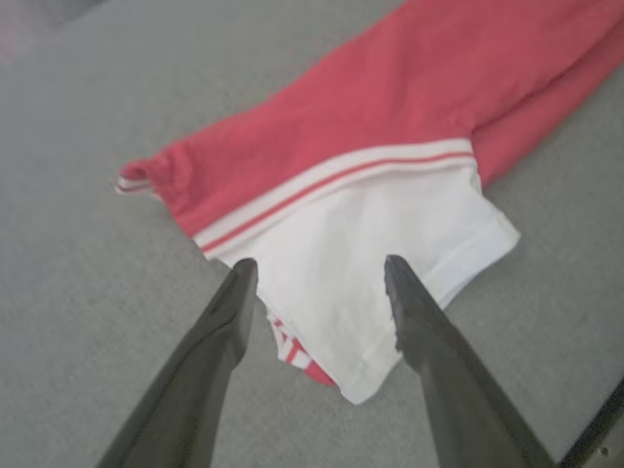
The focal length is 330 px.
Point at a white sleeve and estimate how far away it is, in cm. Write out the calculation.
Pixel: (361, 224)
Edge pixels: (275, 338), (493, 205)
Span in pixels = √((493 - 275)² + (338 - 205)²) = 255 px
Actual span ≈ 13.8 cm
Distance = focal length · actual span / span in pixels = 330 · 13.8 / 255 = 17.9 cm
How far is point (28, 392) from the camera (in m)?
0.18
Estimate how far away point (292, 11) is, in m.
0.24
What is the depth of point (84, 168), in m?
0.21
